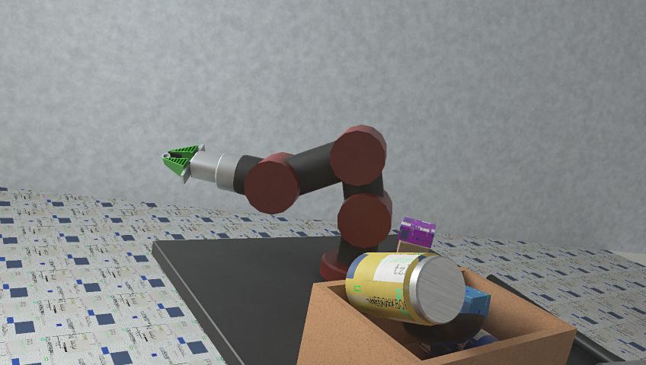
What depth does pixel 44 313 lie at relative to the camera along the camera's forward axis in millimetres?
2308

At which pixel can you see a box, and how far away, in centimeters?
[417, 232], 111.0 centimeters

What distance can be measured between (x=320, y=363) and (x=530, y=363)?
10.37 inches

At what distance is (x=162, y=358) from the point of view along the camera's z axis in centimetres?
216.1

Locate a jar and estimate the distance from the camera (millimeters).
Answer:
(406,287), 615 millimeters

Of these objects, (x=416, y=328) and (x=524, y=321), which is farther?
(x=524, y=321)

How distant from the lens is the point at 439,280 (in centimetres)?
62.0

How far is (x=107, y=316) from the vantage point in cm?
238.0

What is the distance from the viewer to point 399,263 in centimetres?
64.2

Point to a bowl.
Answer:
[447,331]

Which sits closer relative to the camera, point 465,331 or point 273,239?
point 465,331

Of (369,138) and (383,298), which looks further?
(369,138)

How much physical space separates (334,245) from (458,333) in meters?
0.560

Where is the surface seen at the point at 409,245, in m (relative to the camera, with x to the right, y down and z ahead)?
(0.178, 0.129, 1.111)

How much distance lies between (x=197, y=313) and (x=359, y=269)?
29.6 centimetres

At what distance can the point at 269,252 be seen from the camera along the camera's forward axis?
3.608 ft

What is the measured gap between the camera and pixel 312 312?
70.1cm

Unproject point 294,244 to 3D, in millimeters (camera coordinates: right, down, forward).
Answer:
(-62, 135, 1175)

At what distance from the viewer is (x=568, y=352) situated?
0.731m

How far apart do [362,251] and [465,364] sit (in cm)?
42.3
